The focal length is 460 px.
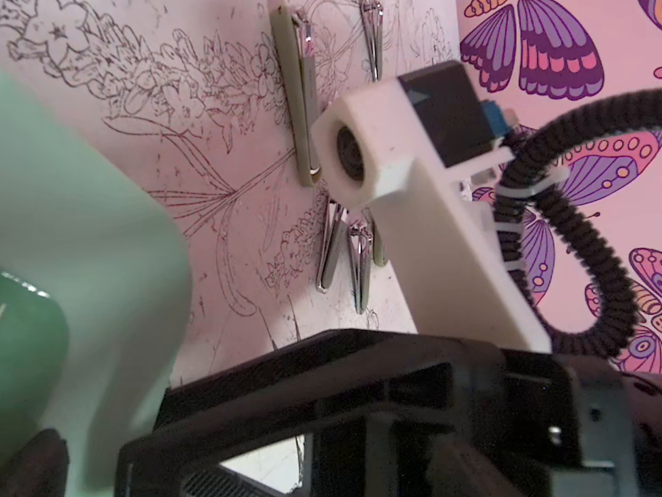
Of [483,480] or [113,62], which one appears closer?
[483,480]

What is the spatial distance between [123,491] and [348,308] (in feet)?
0.644

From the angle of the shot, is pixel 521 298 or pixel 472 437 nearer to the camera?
pixel 472 437

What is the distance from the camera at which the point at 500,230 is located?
0.485 feet

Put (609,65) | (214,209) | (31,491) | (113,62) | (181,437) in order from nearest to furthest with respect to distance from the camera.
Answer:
1. (31,491)
2. (181,437)
3. (113,62)
4. (214,209)
5. (609,65)

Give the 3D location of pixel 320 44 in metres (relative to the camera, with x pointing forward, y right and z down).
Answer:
(0.251, -0.007, -0.107)

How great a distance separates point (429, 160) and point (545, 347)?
56 millimetres

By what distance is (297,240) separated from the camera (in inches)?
9.05

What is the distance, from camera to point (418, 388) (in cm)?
11.5

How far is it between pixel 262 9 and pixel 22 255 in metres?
0.157

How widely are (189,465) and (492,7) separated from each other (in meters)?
0.668

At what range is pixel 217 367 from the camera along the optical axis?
178 millimetres

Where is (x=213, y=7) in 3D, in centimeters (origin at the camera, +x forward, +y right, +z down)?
(16.8, -4.7, -8.9)

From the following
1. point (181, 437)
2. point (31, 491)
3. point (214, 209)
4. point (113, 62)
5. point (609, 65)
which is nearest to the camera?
point (31, 491)

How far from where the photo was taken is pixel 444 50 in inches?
20.49

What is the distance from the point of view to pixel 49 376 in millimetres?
94

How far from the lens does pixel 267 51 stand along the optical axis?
204 millimetres

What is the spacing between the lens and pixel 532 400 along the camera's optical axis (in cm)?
12.0

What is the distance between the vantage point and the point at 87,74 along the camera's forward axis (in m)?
0.119

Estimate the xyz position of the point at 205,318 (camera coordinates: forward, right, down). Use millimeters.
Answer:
(169, -48, 24)

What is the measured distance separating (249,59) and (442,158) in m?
0.100

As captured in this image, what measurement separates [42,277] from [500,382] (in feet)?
0.350

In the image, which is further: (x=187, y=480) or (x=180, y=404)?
(x=180, y=404)
